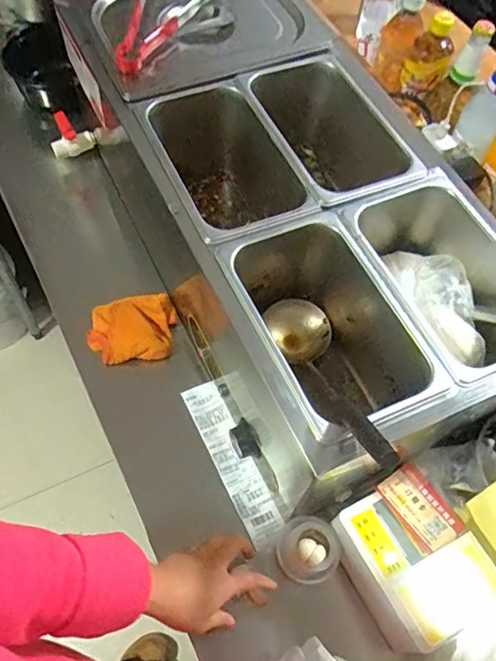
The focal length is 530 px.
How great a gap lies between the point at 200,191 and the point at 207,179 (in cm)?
2.3

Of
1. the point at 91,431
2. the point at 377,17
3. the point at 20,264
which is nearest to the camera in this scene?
the point at 377,17

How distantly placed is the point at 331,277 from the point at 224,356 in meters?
0.221

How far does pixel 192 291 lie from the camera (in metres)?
0.846

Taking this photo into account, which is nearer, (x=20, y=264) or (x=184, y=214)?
(x=184, y=214)

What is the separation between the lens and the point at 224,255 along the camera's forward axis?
0.627 m

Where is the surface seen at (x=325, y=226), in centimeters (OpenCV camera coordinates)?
(9.1, -12.0, 64.6)

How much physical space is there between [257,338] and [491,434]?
34.2 centimetres

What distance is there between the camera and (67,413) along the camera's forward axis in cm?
195.0

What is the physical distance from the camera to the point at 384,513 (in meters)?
0.594

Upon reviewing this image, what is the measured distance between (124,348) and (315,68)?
49.3 cm

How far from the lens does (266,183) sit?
876 millimetres

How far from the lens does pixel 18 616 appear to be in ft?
1.263

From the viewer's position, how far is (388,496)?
0.600 metres

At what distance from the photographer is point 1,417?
1.877 m

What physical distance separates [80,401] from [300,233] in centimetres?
152.3

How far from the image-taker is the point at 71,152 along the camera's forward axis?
39.77 inches

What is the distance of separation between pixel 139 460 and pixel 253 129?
776 millimetres

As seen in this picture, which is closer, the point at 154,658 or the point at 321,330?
the point at 321,330

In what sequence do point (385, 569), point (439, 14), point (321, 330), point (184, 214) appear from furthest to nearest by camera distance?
1. point (439, 14)
2. point (321, 330)
3. point (184, 214)
4. point (385, 569)

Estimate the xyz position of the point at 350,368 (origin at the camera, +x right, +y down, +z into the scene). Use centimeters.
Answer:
(13.1, 5.0, 68.3)

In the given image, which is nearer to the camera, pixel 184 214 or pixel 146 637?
pixel 184 214

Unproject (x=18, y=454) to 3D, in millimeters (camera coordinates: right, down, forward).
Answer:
(-875, 475, 1951)
